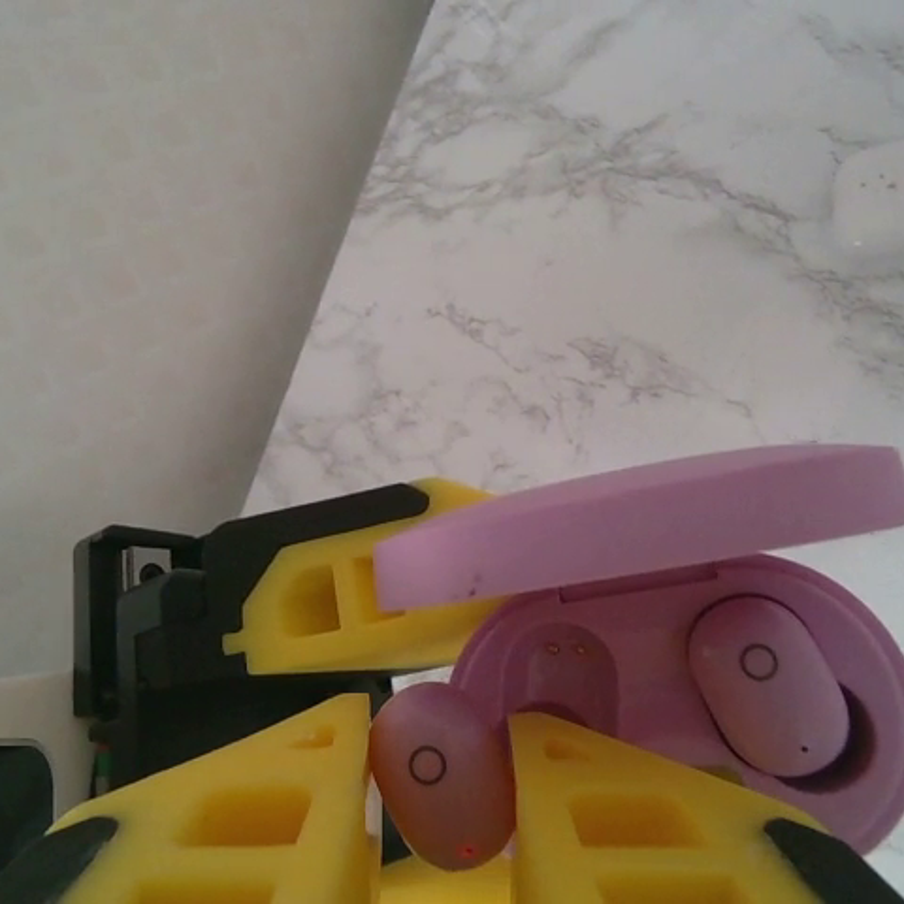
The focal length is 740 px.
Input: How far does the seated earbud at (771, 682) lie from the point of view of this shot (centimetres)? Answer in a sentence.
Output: The depth of the seated earbud at (771, 682) is 8.6 centimetres.
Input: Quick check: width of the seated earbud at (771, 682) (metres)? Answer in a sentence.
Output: Edge to edge, the seated earbud at (771, 682) spans 0.015 metres.
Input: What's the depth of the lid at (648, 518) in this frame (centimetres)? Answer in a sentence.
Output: The estimated depth of the lid at (648, 518) from the camera is 6.6 centimetres.
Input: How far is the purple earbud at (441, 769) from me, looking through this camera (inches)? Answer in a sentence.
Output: The depth of the purple earbud at (441, 769) is 3.1 inches.
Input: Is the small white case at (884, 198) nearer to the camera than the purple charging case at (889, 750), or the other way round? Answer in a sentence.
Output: Looking at the purple charging case at (889, 750) and the small white case at (884, 198), what sits nearer the lens is the purple charging case.
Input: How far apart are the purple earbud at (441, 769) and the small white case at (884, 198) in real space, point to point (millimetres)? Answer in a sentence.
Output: The distance of the purple earbud at (441, 769) from the small white case at (884, 198) is about 388 millimetres.
